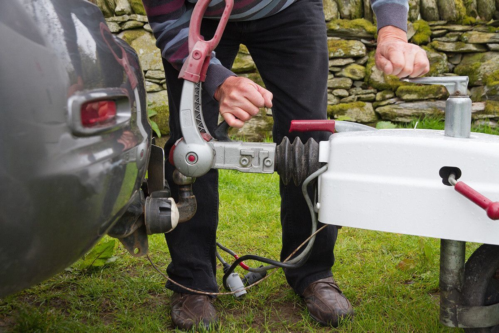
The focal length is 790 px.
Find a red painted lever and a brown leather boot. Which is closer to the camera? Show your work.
Red painted lever: at (312, 125), depth: about 154.2 cm
Brown leather boot: at (327, 302), depth: about 190.5 cm
Comparison: 154.2 < 190.5
Closer: red painted lever
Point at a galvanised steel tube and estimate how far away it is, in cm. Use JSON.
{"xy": [451, 279], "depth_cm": 152.2}
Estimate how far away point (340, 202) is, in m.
1.428
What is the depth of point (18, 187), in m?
1.198
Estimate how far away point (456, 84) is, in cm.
145.0
